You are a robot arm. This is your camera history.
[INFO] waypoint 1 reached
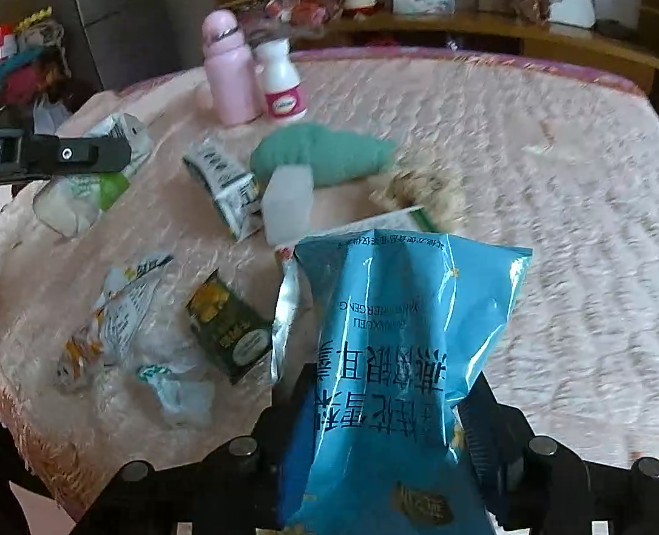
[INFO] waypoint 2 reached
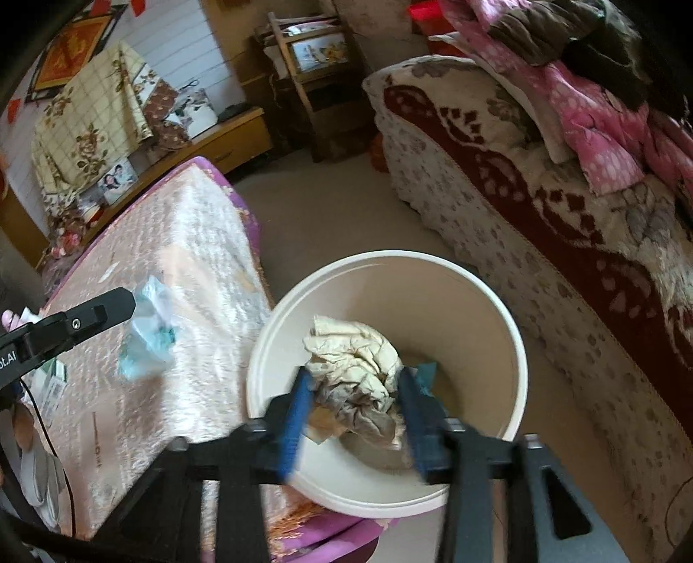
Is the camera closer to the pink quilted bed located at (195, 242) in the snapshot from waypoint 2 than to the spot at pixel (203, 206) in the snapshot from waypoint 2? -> Yes.
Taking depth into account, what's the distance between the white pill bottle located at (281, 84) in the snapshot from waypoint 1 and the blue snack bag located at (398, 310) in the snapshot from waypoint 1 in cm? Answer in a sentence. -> The estimated distance from the blue snack bag located at (398, 310) in the snapshot from waypoint 1 to the white pill bottle located at (281, 84) in the snapshot from waypoint 1 is 41.0 cm.
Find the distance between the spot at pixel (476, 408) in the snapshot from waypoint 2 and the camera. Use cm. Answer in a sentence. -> The depth of the spot at pixel (476, 408) in the snapshot from waypoint 2 is 31.5 cm.
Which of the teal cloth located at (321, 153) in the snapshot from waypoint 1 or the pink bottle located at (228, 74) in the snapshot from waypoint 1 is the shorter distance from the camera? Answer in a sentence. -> Looking at the teal cloth located at (321, 153) in the snapshot from waypoint 1 and the pink bottle located at (228, 74) in the snapshot from waypoint 1, the camera sits closer to the teal cloth.
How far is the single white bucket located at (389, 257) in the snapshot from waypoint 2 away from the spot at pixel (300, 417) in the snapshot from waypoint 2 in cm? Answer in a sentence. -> A string stretched from the single white bucket located at (389, 257) in the snapshot from waypoint 2 to the spot at pixel (300, 417) in the snapshot from waypoint 2 would measure 23.1 cm.
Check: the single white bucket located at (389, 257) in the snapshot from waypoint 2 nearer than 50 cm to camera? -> Yes.
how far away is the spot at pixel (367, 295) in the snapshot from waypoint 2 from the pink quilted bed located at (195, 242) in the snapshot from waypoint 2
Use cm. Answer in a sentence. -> A straight line from the pink quilted bed located at (195, 242) in the snapshot from waypoint 2 to the spot at pixel (367, 295) in the snapshot from waypoint 2 would be 26.8 cm long.
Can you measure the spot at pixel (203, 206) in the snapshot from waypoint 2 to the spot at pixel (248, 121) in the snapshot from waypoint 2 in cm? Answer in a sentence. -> The segment joining the spot at pixel (203, 206) in the snapshot from waypoint 2 and the spot at pixel (248, 121) in the snapshot from waypoint 2 has a length of 102.0 cm.
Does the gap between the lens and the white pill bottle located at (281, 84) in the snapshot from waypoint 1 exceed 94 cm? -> No.
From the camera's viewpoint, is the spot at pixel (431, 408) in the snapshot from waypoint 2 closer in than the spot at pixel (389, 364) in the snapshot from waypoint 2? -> Yes.
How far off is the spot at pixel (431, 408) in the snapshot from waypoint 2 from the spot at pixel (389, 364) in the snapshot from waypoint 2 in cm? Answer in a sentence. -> The distance of the spot at pixel (389, 364) in the snapshot from waypoint 2 from the spot at pixel (431, 408) in the snapshot from waypoint 2 is about 3.6 cm.
